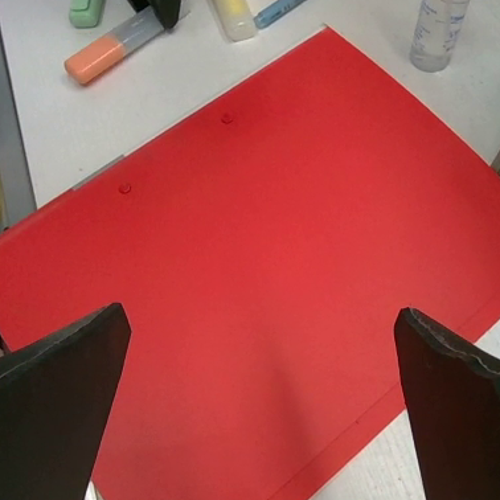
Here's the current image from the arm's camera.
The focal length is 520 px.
Which side of the highlighter at (142, 27) needs a block so the folder at (262, 241) can't slide sideways into it, right or left, from the camera's view?
Answer:
right
After swapping the folder at (262, 241) with the highlighter at (142, 27), is the folder at (262, 241) on the right or left side of the highlighter at (142, 27), as seen by the camera?
Answer:
left
